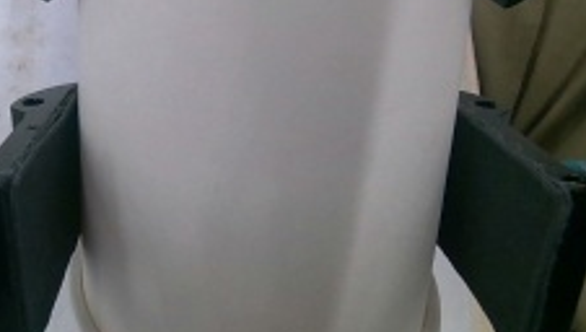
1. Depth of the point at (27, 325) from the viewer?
6.7 cm
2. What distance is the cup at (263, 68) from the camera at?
6.1 cm
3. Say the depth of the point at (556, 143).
30.3 cm
